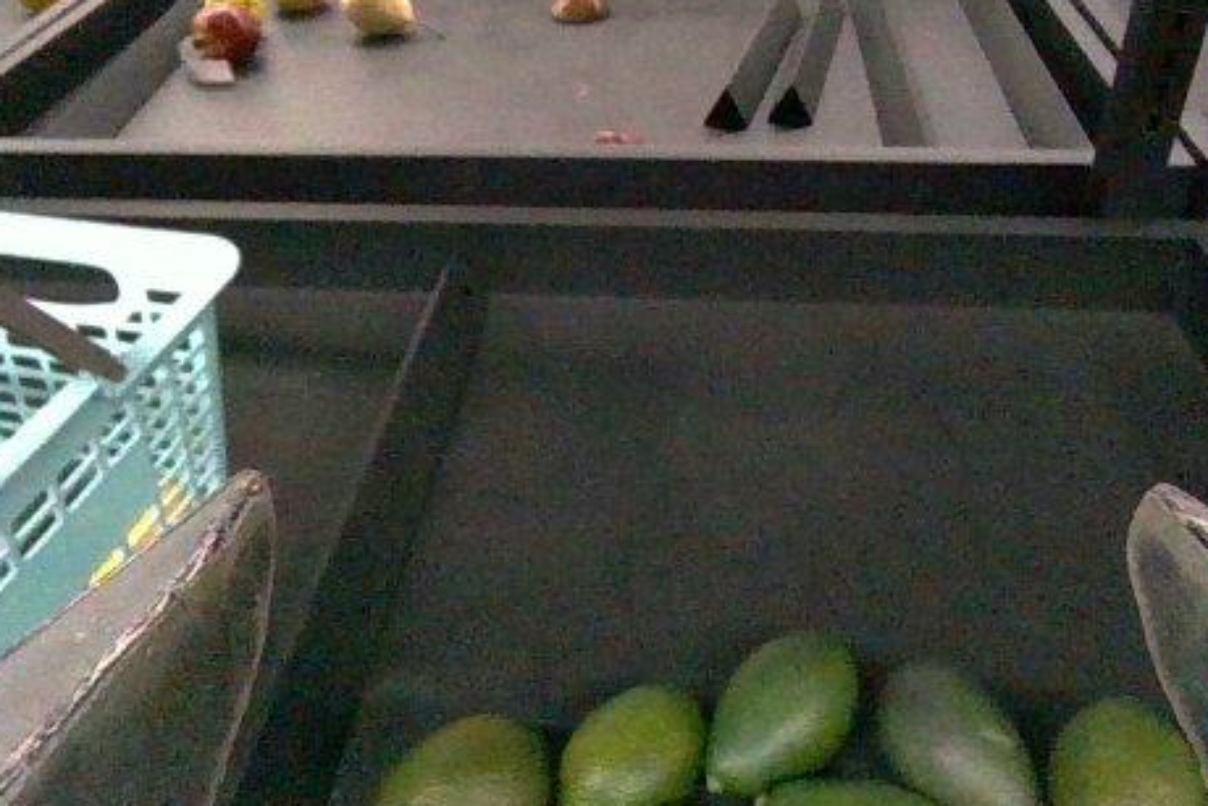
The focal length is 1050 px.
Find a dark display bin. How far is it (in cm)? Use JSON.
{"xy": [915, 98], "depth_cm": 107.0}
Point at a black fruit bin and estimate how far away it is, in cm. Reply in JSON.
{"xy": [676, 439], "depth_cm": 70.2}
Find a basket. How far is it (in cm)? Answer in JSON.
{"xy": [45, 468], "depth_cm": 42.0}
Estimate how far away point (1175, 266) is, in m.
0.79
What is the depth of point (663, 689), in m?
0.51
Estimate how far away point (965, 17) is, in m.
1.34
